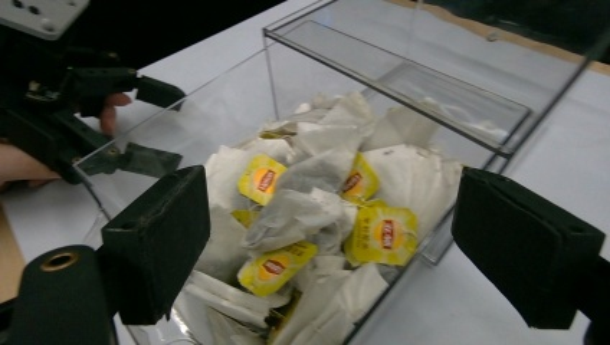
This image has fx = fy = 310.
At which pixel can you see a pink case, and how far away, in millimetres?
I can't see the pink case here.
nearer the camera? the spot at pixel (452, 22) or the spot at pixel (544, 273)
The spot at pixel (544, 273).
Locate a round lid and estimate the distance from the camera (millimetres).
This photo doesn't show any round lid.
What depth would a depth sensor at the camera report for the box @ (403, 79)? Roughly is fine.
166 mm.
